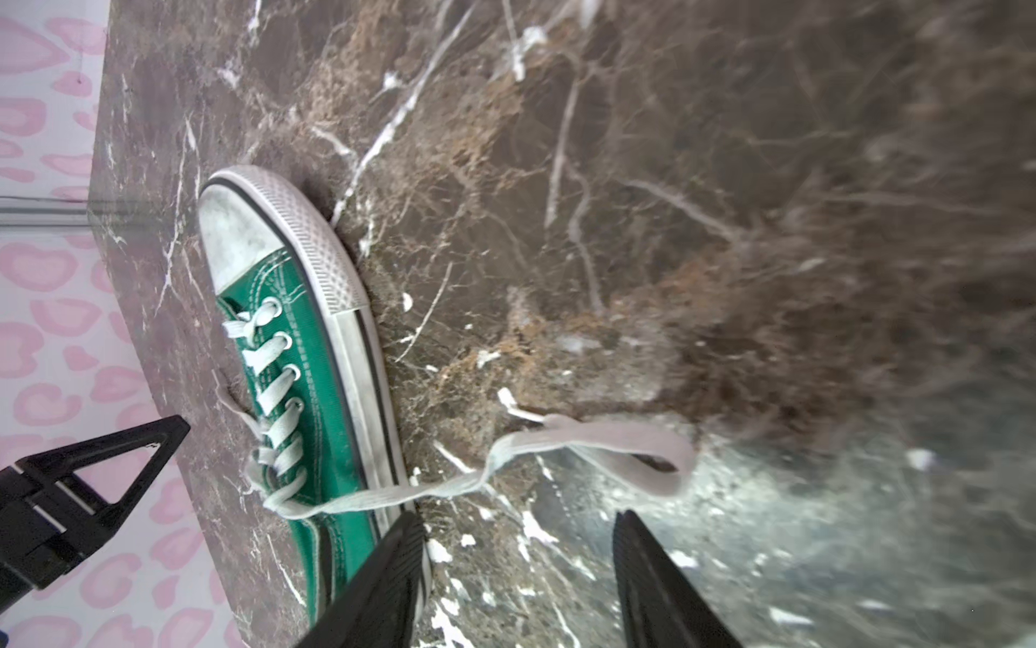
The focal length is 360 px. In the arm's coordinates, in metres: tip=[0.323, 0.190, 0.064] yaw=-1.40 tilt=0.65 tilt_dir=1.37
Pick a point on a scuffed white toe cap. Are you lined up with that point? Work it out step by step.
Scuffed white toe cap: at (239, 239)
Where the gripper would land if lowered vertically: (588, 443)
Error right in the image ≈ -0.170 m
Error up in the image ≈ 0.066 m
Image right, in the arm's axes = (cos(yaw), sin(yaw)) = (cos(-1.40), sin(-1.40)) = (0.170, -0.985)
Image up, in the arm's axes = (-sin(yaw), cos(yaw)) = (0.985, 0.170)
Move = error right · image right + error up · image up = -0.170 · (0.170, -0.985) + 0.066 · (0.985, 0.170) = (0.036, 0.179) m
Target = tip + move = (0.323, 0.190) + (0.036, 0.179) = (0.359, 0.369) m
Length of the move = √(0.036² + 0.179²) = 0.183 m
Lined up (within 0.02 m)? 0.183 ≥ 0.02, so no
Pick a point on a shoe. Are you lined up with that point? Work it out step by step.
Shoe: at (293, 300)
Where the gripper would land if lowered vertically: (588, 443)
Error right in the image ≈ -0.144 m
Error up in the image ≈ 0.039 m
Image right, in the arm's axes = (cos(yaw), sin(yaw)) = (cos(-1.40), sin(-1.40)) = (0.170, -0.985)
Image up, in the arm's axes = (-sin(yaw), cos(yaw)) = (0.985, 0.170)
Move = error right · image right + error up · image up = -0.144 · (0.170, -0.985) + 0.039 · (0.985, 0.170) = (0.014, 0.148) m
Target = tip + move = (0.323, 0.190) + (0.014, 0.148) = (0.337, 0.338) m
Length of the move = √(0.014² + 0.148²) = 0.149 m
Lined up (within 0.02 m)? 0.149 ≥ 0.02, so no
